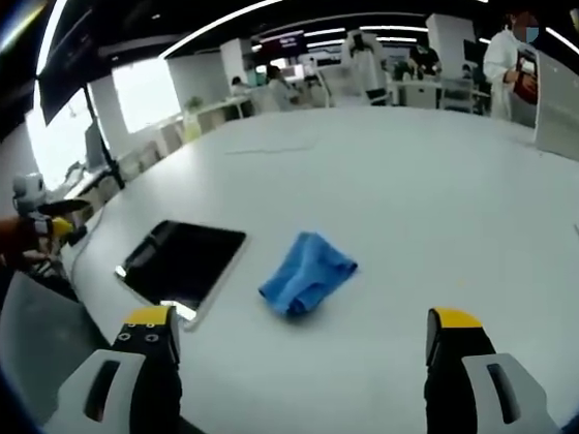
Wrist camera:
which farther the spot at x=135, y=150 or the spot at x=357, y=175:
the spot at x=135, y=150
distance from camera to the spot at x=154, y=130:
412.2 centimeters
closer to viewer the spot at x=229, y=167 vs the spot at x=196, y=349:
the spot at x=196, y=349
